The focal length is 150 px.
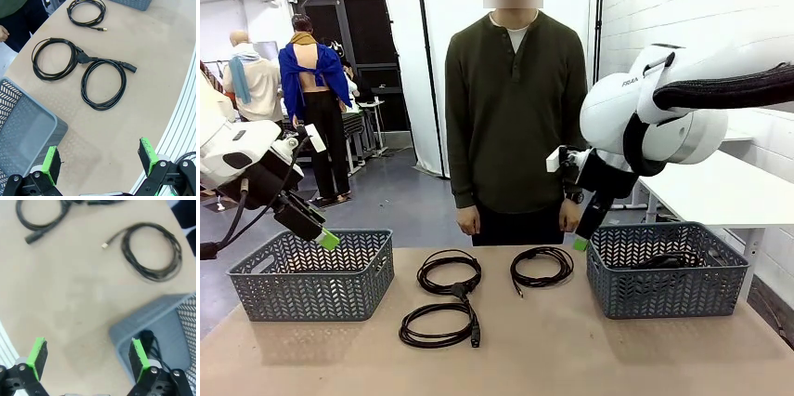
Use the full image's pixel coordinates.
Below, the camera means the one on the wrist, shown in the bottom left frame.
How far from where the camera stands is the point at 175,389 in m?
0.073

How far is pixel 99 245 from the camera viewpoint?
13.97 inches

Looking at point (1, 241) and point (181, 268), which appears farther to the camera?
point (181, 268)

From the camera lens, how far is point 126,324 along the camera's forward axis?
315mm

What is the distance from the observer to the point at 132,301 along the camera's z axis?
0.373 metres

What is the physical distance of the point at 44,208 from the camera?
330 mm

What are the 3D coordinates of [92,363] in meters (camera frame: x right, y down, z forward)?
(-0.015, 0.174, 0.368)

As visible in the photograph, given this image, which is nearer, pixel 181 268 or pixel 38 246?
pixel 38 246

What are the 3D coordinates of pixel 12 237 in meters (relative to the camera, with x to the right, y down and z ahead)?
(-0.227, -0.162, 0.325)

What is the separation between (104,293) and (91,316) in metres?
0.063

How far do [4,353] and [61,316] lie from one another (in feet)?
1.154

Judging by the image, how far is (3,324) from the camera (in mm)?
333

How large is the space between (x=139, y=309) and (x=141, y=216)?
261 millimetres

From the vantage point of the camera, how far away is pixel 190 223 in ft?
2.065

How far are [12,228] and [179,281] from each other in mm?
490

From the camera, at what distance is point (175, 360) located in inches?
15.57

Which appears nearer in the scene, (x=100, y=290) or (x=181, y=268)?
(x=100, y=290)

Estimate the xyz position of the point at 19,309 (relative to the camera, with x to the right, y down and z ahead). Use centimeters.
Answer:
(-19.7, 2.9, 33.9)

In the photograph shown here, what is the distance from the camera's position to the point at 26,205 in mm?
322

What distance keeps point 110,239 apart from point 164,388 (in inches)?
13.51

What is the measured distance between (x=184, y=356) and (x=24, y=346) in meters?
0.482
